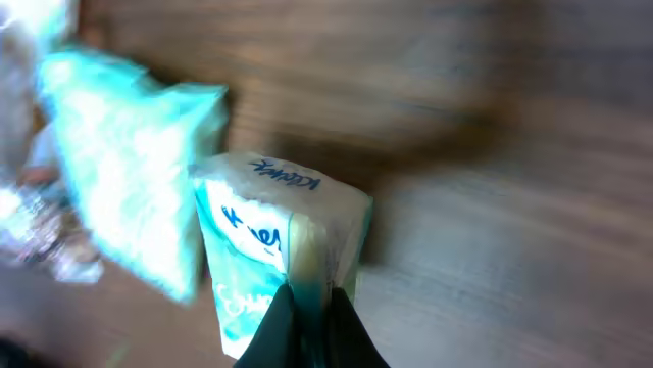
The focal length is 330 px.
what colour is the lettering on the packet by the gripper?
the lettering at the top of it is dark blue.
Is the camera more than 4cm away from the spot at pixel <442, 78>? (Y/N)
Y.
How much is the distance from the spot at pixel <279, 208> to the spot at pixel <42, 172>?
15.2cm.
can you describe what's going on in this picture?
a dark gripper reaches in from the bottom edge, right at a small packet with writing on it. another packet and some blurry, shiny items are off to the left, and the rest is a brown wood-like surface.
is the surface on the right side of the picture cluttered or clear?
it's clear, with nothing sitting on it.
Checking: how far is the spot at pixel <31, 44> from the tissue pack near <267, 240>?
13.3cm.
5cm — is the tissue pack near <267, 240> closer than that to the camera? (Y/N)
N.
